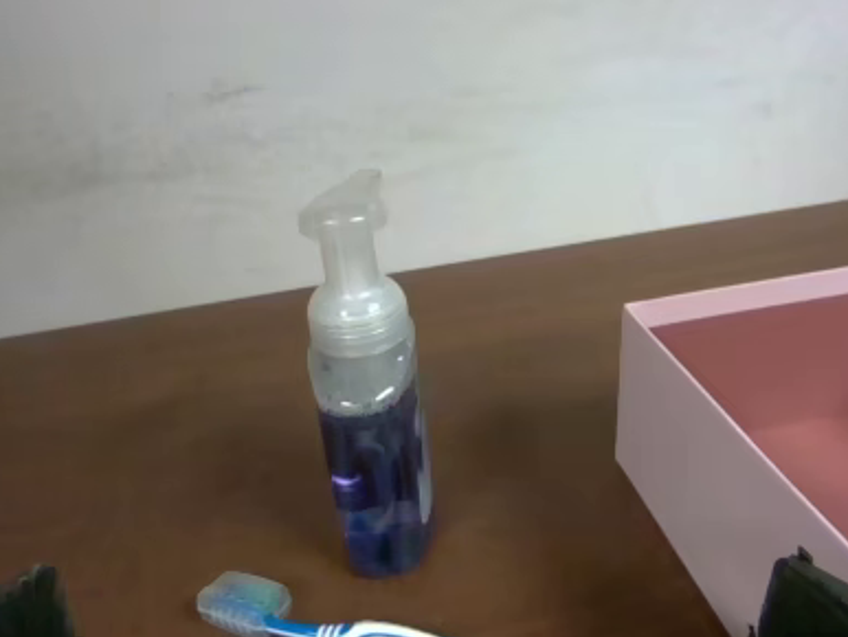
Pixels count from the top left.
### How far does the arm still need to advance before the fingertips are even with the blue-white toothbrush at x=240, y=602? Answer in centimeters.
I'd say 15.8 cm.

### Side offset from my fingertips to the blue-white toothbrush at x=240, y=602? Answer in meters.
0.078 m left.

